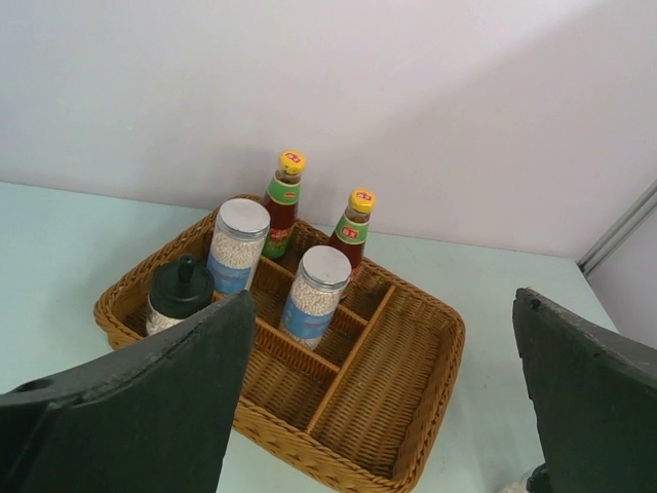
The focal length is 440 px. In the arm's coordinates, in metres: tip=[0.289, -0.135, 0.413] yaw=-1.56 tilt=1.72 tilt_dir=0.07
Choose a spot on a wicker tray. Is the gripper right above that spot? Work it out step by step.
Wicker tray: pixel (342, 405)
Spot straight below the gripper: below the image
Offset right in the image ≈ 0.091 m
Offset up in the image ≈ 0.183 m
Image right, in the arm's axes = (cos(yaw), sin(yaw)) = (cos(-1.56), sin(-1.56)) = (0.011, -1.000)
Image up, in the arm's axes = (-sin(yaw), cos(yaw)) = (1.000, 0.011)
Move = offset right · image right + offset up · image up = 0.091 · (0.011, -1.000) + 0.183 · (1.000, 0.011) = (0.184, -0.089) m
New position = tip + move = (0.289, -0.135) + (0.184, -0.089) = (0.473, -0.224) m
Length of the move = √(0.184² + (-0.089)²) = 0.204 m
Lined up (within 0.02 m)? 0.204 ≥ 0.02, so no
